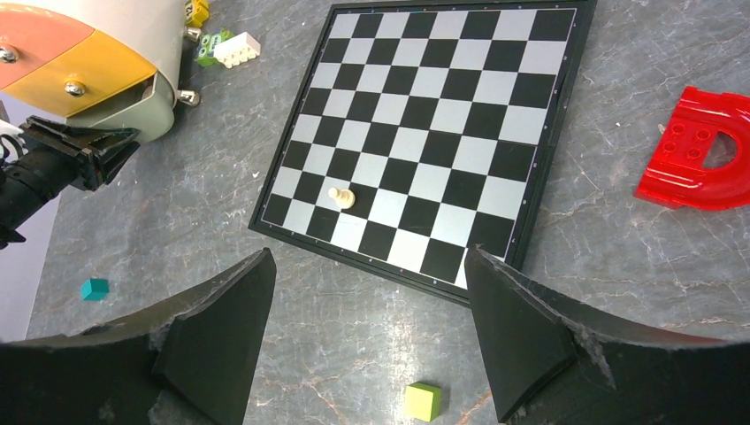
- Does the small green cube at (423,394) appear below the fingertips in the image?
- Yes.
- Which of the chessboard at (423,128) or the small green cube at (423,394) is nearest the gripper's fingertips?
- The small green cube.
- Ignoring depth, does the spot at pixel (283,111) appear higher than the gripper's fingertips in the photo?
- Yes.
